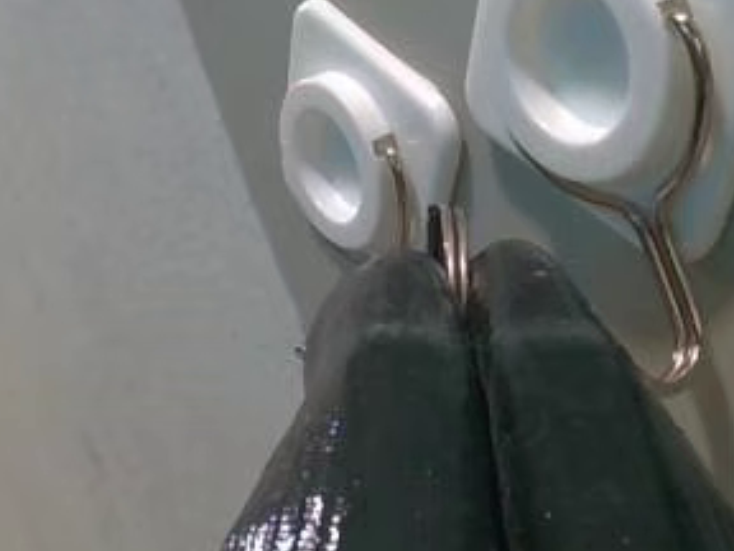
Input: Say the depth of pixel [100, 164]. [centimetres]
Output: 28.6 cm.
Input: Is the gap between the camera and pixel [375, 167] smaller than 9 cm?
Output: No.
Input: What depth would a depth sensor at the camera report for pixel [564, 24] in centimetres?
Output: 10.8 cm.
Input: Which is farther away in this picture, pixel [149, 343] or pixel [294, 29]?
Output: Pixel [149, 343].
